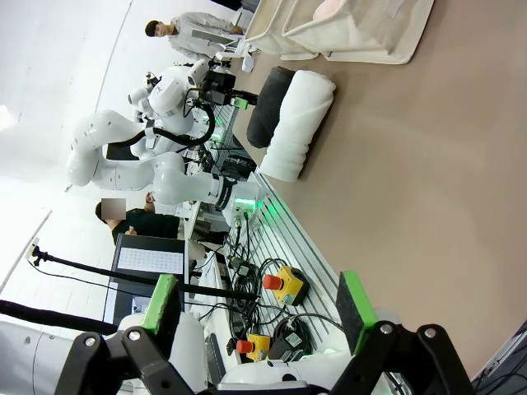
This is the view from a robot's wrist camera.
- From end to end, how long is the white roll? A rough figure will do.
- I'd say 22 centimetres.
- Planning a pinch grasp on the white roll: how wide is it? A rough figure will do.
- Around 7 centimetres across.
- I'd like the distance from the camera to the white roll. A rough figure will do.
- The depth is 52 centimetres.
